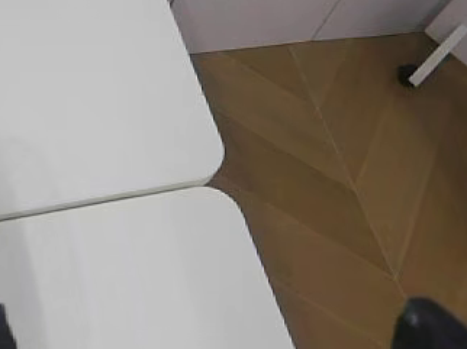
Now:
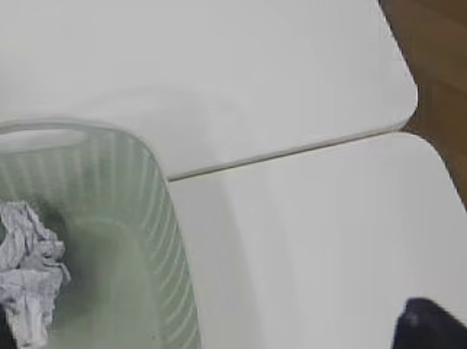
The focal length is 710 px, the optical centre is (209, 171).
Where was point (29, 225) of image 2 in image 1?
out of view
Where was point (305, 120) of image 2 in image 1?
[111, 170]
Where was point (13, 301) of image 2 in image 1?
out of view
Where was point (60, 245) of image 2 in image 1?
out of view
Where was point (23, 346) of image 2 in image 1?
out of view
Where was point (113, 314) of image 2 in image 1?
out of view
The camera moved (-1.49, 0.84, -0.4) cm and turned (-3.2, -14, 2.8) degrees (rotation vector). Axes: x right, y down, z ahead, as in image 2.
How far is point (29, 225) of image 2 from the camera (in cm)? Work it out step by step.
Match in image 1: out of view, so can't triangulate
Estimated depth ≈ 43.1 cm
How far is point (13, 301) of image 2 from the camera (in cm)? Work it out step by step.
Match in image 1: out of view, so can't triangulate
Estimated depth ≈ 39.7 cm
